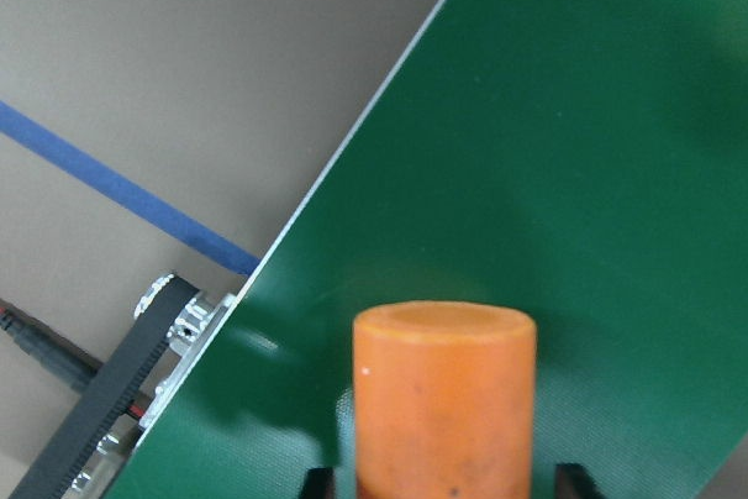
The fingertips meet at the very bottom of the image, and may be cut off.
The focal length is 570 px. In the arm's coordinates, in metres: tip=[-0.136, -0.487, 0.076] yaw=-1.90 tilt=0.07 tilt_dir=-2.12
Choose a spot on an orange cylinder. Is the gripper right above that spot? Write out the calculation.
Orange cylinder: pixel (442, 368)
Going straight down, the gripper lands at: (442, 495)
Offset right in the picture ≈ -0.002 m
Offset up in the picture ≈ 0.044 m
Picture right, in the arm's axes = (cos(yaw), sin(yaw)) = (cos(-1.90), sin(-1.90)) = (-0.323, -0.946)
Picture up, in the arm's axes = (-sin(yaw), cos(yaw)) = (0.946, -0.323)
Move = offset right × picture right + offset up × picture up = -0.002 × (-0.323, -0.946) + 0.044 × (0.946, -0.323) = (0.042, -0.012) m
New position = tip + move = (-0.136, -0.487) + (0.042, -0.012) = (-0.094, -0.499) m
Distance to move = √(0.042² + (-0.012)²) = 0.044 m
Lined up (within 0.02 m)? 0.044 ≥ 0.02, so no
